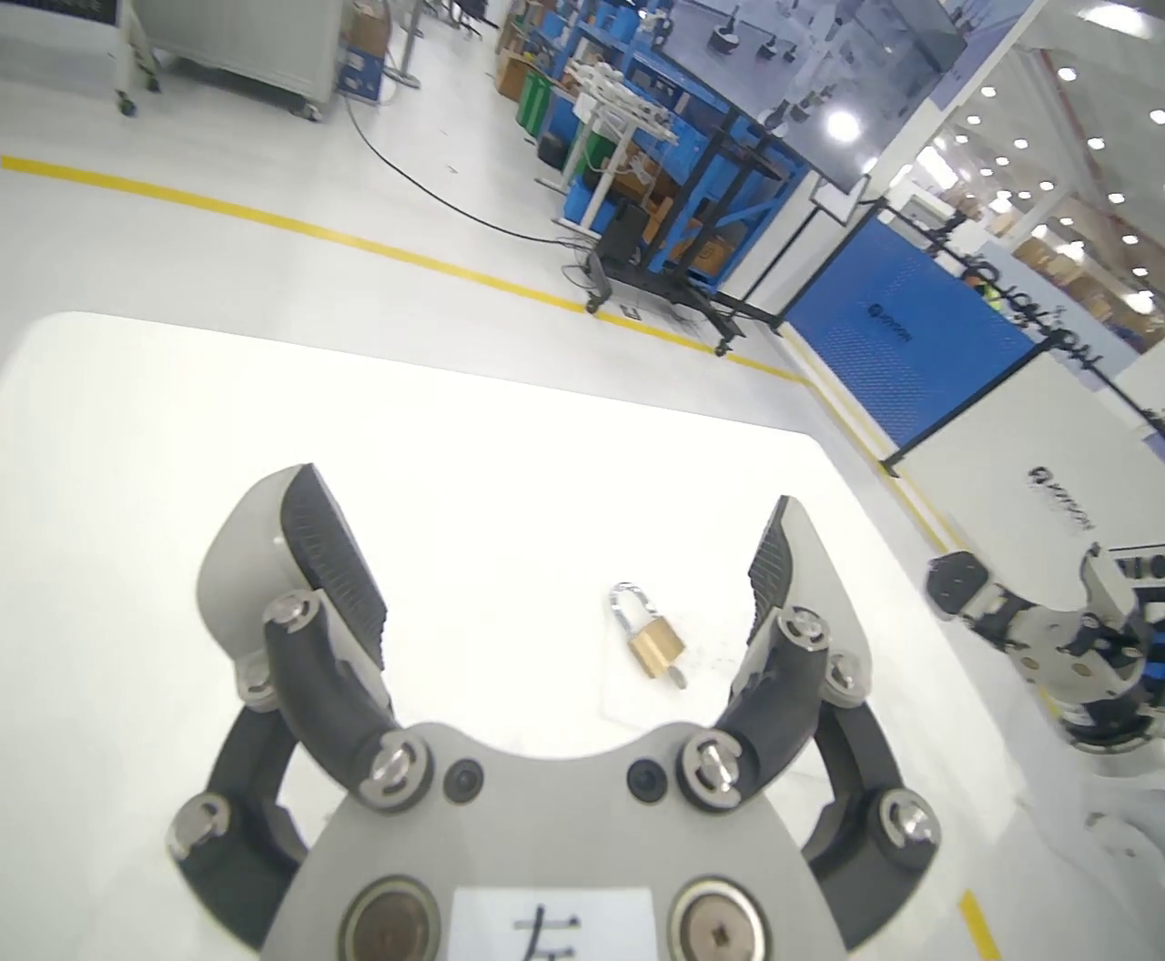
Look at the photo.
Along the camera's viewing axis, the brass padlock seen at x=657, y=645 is 35.1 centimetres out.
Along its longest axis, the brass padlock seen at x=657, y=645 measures 9.9 centimetres.
